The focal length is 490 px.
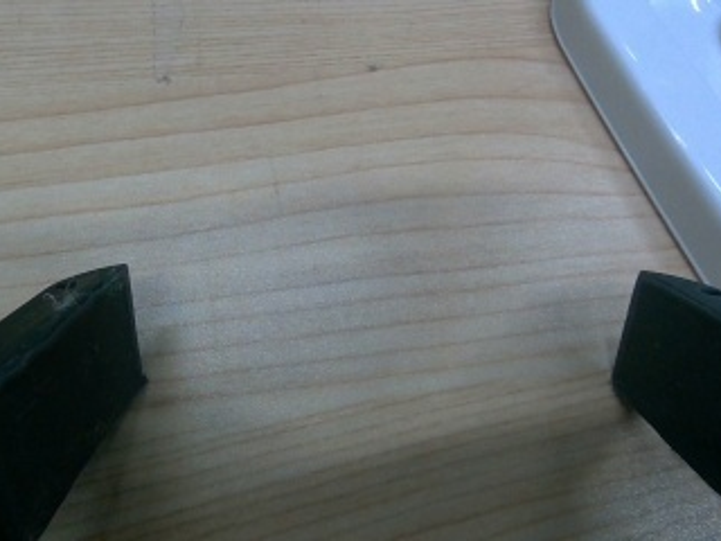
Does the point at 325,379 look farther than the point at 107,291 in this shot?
Yes

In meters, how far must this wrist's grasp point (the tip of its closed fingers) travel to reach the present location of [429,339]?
0.019

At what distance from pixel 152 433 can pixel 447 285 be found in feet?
0.215

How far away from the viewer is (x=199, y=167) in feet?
0.375

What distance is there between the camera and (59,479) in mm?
62

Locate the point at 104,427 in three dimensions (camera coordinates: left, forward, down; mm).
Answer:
(39, 71, 24)

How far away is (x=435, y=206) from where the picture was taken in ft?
0.371

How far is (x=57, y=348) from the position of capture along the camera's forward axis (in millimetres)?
61

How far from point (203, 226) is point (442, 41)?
83 mm

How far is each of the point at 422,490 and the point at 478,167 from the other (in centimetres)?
7.3

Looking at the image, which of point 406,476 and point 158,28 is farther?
point 158,28

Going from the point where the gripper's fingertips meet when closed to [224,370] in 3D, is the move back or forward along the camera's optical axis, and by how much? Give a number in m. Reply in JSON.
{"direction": "back", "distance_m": 0.019}

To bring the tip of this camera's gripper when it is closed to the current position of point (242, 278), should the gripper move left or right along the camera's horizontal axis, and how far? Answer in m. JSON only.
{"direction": "left", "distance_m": 0.028}

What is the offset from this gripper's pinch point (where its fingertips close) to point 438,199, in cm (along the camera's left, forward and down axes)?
(-1.5, 0.0, -2.4)

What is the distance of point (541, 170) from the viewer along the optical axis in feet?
0.391

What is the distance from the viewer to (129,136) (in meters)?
0.117

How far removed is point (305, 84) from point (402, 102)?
0.084 ft

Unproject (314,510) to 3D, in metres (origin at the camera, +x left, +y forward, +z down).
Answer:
(0.008, 0.085, 0.042)

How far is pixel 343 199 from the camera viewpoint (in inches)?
4.43

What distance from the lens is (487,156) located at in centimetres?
12.0

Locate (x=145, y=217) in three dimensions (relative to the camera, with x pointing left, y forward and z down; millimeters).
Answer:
(49, 108, -12)

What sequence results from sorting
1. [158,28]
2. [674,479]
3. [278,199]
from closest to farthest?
[674,479]
[278,199]
[158,28]

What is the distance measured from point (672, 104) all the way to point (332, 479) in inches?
4.32

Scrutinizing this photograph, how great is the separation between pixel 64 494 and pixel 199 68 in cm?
10.6

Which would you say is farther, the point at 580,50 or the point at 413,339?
the point at 580,50

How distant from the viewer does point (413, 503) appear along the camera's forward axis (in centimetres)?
8.7

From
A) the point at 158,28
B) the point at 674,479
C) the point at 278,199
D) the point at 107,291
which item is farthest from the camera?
the point at 158,28
